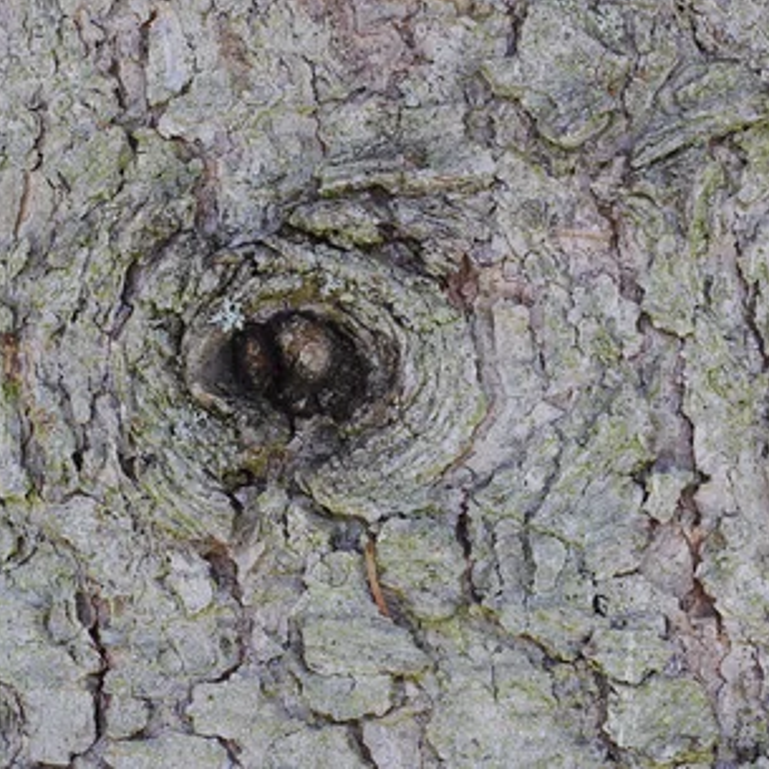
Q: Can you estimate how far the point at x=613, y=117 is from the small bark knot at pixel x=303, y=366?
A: That's roughly 8.0 cm.
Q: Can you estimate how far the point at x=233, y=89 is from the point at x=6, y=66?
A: That's roughly 4.9 cm.
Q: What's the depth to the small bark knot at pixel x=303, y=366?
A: Approximately 49.3 cm.
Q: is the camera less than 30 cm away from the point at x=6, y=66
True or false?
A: false
